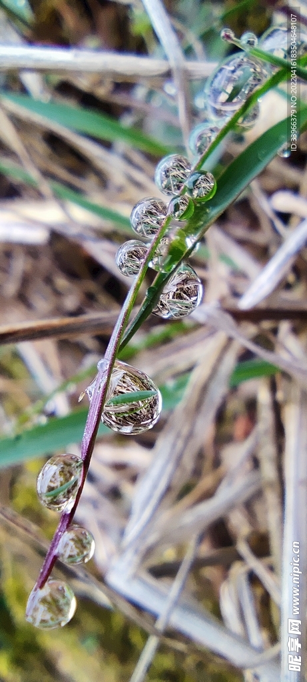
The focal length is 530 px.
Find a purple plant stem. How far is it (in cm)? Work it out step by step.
Pixel: (98, 407)
Endpoints: (32, 593), (168, 216)
Span in pixels = sqrt((168 - 32)^2 + (593 - 216)^2) = 401 px
True span ≈ 2.2 cm
Distance from the camera = focal length * true span / span in pixels = 530 * 2.2 / 401 = 2.9 cm
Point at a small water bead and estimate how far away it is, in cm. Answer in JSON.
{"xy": [135, 408], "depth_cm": 3.0}
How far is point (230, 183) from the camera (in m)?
0.04
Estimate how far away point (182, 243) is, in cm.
3.3
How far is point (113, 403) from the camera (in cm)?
3.0
